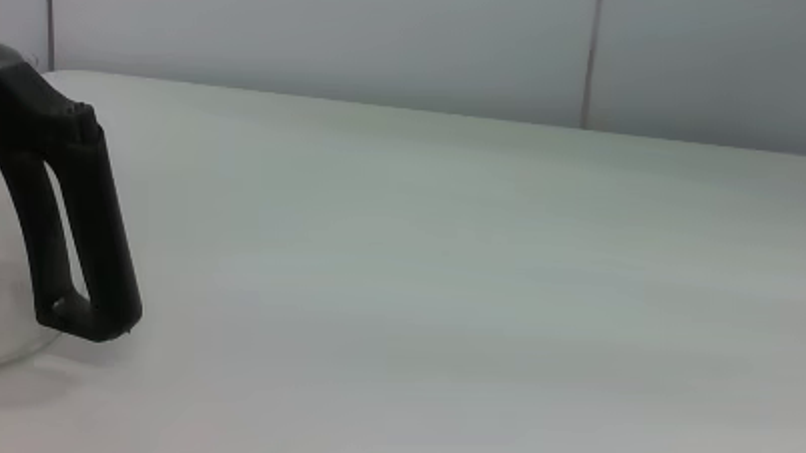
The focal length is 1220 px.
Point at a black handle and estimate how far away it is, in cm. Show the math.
Pixel: (33, 127)
Edges: (20, 62), (105, 340)
Size in pixels = sqrt((105 - 20)^2 + (340 - 62)^2) = 291 px
True size ≈ 11.0 cm
Depth = focal length * true size / size in pixels = 1220 * 11.0 / 291 = 46.1 cm
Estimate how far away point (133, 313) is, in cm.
47.3
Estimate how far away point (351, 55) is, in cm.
87.1
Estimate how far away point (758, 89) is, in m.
0.836
